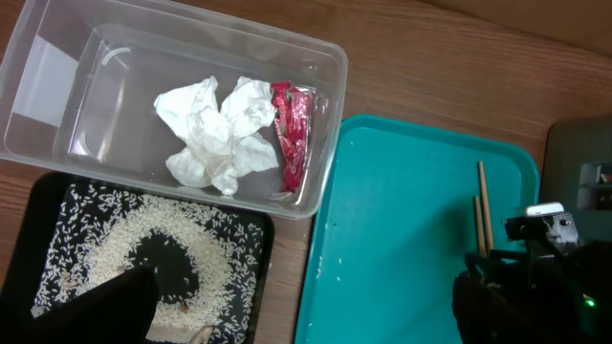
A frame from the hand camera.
To aim the arm at the black tray at (x=22, y=282), jog it 32 cm to the left and 19 cm down.
In the left-right direction, the white napkin at (x=228, y=152) is displaced from the claw by 9 cm to the left.
Counting only the direction the gripper points, the white napkin at (x=228, y=152) is ahead of the jaw tips by 26 cm.
